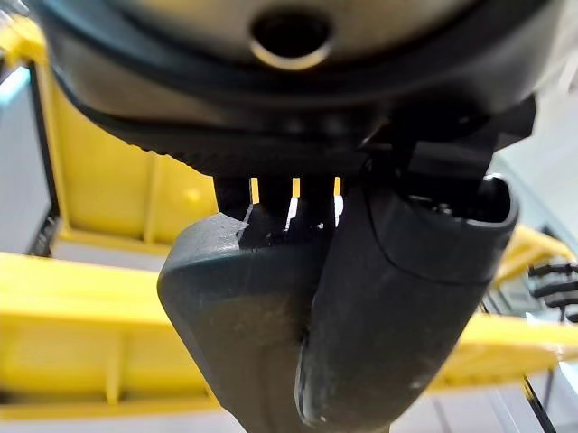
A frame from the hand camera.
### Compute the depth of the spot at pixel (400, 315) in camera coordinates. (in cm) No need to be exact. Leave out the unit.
7

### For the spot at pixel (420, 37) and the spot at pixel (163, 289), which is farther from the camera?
spot at pixel (163, 289)

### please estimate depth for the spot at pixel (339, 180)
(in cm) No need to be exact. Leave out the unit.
8

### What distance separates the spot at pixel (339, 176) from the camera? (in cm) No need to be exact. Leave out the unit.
7

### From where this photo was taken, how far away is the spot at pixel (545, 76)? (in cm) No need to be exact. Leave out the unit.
5

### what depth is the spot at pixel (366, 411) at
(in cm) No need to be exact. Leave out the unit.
8

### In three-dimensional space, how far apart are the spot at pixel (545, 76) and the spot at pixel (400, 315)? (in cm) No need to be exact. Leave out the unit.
6

